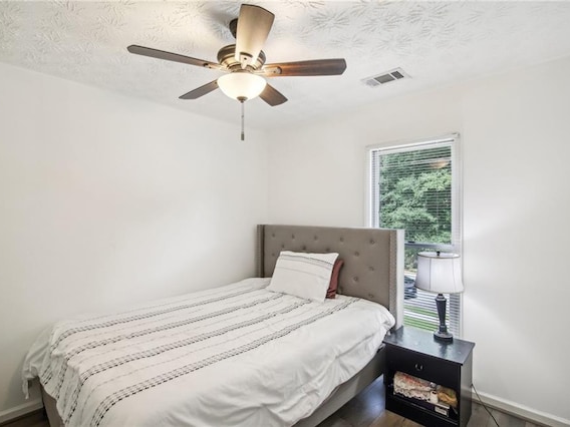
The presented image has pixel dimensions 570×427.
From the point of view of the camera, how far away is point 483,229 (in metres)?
2.37

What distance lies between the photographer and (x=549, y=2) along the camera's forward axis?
153 centimetres

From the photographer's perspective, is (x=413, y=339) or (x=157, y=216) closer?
(x=413, y=339)

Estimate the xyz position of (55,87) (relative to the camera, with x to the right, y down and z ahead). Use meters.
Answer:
(-1.71, -0.94, 2.25)

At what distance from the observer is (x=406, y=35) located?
1778 millimetres

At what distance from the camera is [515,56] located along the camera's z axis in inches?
81.3

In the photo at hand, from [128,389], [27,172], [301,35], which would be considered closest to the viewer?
[128,389]

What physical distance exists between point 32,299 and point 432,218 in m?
3.14

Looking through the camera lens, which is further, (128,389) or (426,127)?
(426,127)

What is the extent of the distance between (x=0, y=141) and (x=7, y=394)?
1.74m

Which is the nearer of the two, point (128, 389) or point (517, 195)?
point (128, 389)

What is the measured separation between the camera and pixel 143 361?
59.9 inches

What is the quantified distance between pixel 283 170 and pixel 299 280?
57.0 inches

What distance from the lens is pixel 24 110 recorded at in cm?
212

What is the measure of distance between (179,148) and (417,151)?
221 centimetres

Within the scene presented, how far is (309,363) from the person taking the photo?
1.73 m

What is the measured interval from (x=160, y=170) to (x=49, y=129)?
866 mm

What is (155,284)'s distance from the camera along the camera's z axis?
9.13ft

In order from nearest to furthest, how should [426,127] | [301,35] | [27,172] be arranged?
[301,35] < [27,172] < [426,127]

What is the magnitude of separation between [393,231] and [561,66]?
153 cm

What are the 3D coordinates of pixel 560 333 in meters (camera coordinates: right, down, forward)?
(1.80, 0.79, 2.08)

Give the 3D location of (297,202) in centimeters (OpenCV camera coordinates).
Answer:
(14, -12, 354)

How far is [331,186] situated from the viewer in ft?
10.7
